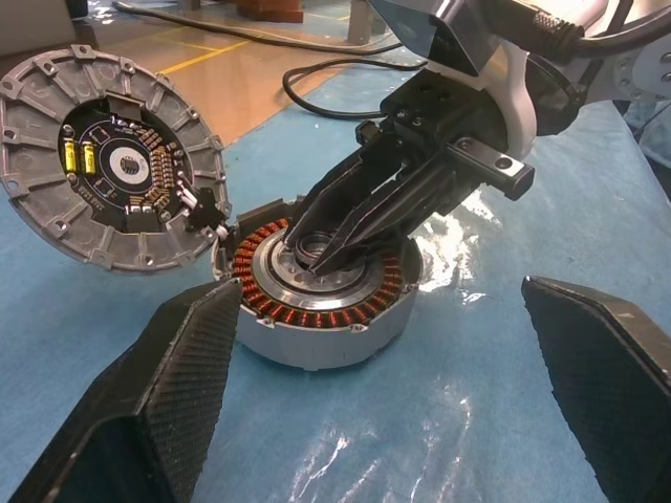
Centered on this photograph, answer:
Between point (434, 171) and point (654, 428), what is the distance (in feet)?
0.411

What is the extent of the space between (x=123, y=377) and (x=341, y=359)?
0.114m

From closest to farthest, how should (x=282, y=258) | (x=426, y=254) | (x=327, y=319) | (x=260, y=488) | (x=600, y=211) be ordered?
(x=260, y=488), (x=327, y=319), (x=282, y=258), (x=426, y=254), (x=600, y=211)

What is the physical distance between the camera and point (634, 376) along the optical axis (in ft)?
0.210

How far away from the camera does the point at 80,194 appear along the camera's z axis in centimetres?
15.1

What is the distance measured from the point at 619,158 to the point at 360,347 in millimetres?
359

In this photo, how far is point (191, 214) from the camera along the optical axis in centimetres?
18.0

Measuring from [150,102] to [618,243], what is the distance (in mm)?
286

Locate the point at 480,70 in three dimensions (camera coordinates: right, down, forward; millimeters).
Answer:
(53, -69, 151)

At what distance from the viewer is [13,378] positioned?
0.156 metres

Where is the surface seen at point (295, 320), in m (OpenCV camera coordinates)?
(-0.017, 0.026, 0.163)

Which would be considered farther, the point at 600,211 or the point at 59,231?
the point at 600,211

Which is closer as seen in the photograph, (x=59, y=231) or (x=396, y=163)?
(x=59, y=231)

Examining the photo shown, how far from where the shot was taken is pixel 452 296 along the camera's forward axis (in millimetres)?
214

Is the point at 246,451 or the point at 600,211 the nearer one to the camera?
the point at 246,451

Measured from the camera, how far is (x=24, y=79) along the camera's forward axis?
0.140 meters

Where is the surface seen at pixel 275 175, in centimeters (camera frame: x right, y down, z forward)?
(-4.6, -5.9, 30.3)

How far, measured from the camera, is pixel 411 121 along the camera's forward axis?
0.173 m

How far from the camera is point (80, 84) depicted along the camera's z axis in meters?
0.155

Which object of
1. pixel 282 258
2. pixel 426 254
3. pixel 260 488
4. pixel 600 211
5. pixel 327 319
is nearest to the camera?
pixel 260 488

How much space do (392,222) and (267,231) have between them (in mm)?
65

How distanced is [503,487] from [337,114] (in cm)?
34.9

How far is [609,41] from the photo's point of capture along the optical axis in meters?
0.116
